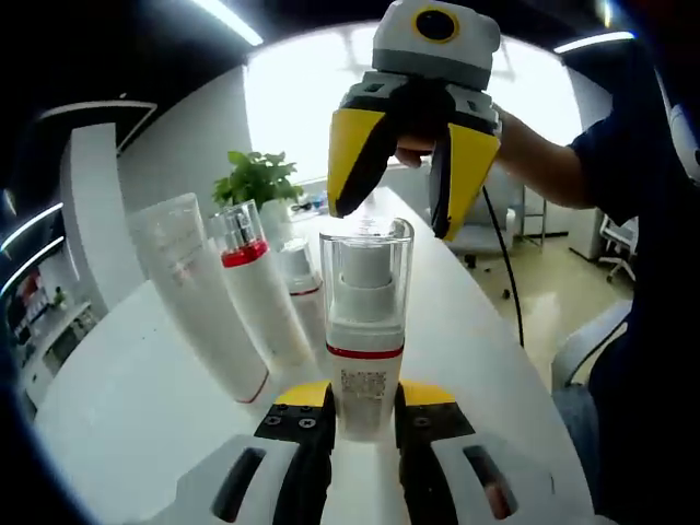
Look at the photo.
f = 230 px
nearest to cam (the surface at 380,404|the surface at 480,340) ... The surface at 380,404
the surface at 201,166 distance to camera ... 1825 mm
which farther the surface at 457,287 vs the surface at 464,113 ... The surface at 457,287
the surface at 292,267 depth value ... 184 mm
